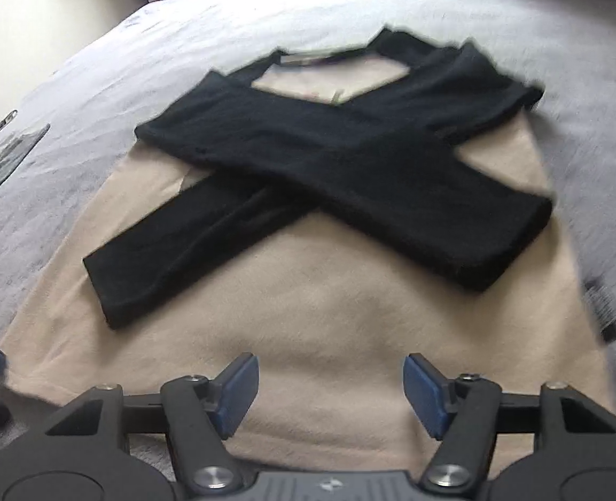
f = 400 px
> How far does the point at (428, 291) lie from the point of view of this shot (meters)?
0.183m.
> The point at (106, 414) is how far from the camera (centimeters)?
7.2cm.
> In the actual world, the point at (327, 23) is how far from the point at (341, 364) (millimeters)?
589mm.
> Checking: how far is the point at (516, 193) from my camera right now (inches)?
8.1in.
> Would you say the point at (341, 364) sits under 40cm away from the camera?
Yes.
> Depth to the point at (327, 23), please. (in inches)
22.7in.
